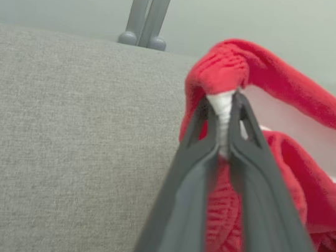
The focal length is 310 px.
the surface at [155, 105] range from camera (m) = 0.308
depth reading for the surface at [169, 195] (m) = 0.069
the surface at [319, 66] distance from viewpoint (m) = 0.861
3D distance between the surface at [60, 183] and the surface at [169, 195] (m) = 0.168
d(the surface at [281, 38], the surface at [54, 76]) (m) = 0.648
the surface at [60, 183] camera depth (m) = 0.219
